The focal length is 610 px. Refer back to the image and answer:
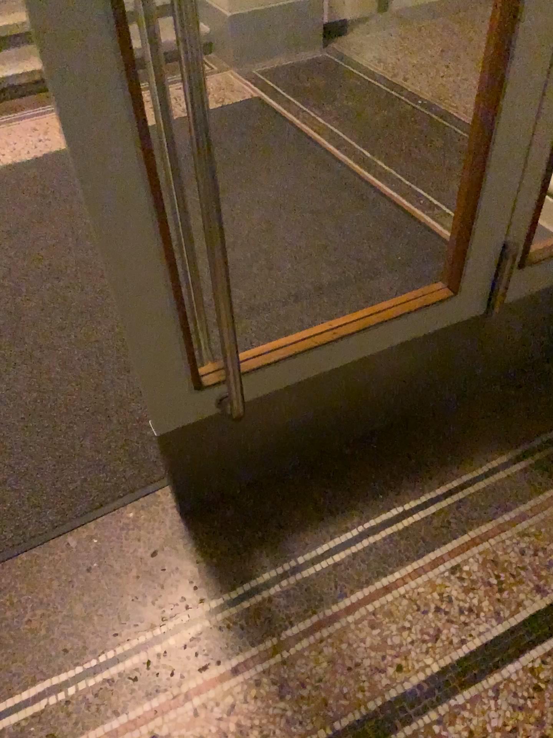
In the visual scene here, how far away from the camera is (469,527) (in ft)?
4.74

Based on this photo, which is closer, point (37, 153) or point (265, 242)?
point (265, 242)

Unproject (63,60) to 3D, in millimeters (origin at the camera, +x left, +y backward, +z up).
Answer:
(263, -760, 373)

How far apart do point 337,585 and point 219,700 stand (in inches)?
13.4

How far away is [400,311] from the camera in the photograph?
4.53 ft

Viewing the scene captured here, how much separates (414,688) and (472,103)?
3.70 feet

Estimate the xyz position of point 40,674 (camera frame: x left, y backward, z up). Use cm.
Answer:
(49, -126, -65)

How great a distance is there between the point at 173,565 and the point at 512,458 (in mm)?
892

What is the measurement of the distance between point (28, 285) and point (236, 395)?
133cm

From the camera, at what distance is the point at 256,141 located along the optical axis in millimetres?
2914

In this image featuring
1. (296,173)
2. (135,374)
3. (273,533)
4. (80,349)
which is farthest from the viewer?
(296,173)

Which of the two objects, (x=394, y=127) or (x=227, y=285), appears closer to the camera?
(x=227, y=285)

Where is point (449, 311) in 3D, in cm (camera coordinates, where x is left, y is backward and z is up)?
(-40, -142, 12)

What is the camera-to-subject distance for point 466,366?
1.62m

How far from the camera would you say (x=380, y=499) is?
4.97ft

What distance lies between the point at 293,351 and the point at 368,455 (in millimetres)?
438

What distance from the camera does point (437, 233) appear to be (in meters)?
2.27

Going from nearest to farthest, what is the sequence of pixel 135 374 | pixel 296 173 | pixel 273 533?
1. pixel 135 374
2. pixel 273 533
3. pixel 296 173

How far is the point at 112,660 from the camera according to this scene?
1.27 m

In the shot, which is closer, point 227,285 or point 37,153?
point 227,285

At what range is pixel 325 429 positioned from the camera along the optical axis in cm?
154

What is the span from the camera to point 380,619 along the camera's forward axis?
1310 mm

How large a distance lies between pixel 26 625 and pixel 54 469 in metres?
0.41
